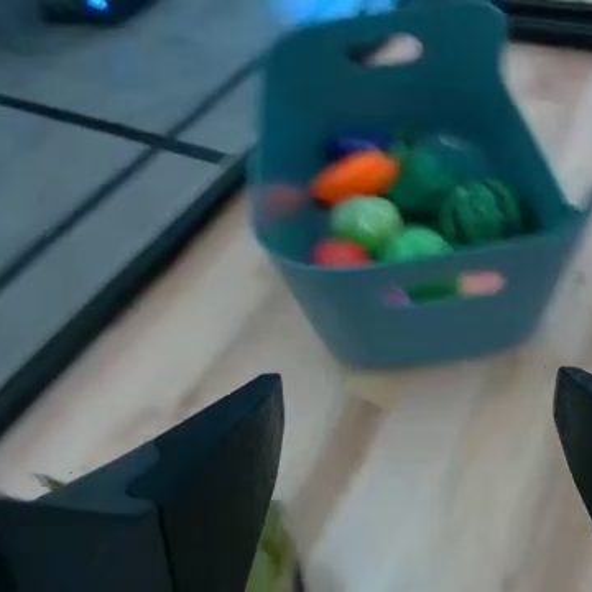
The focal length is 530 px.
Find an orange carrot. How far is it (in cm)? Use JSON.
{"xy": [356, 171], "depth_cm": 43.4}
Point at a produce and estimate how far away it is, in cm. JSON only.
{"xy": [365, 221], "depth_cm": 38.1}
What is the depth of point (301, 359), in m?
0.366
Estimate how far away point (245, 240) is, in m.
0.448
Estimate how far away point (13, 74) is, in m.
2.770
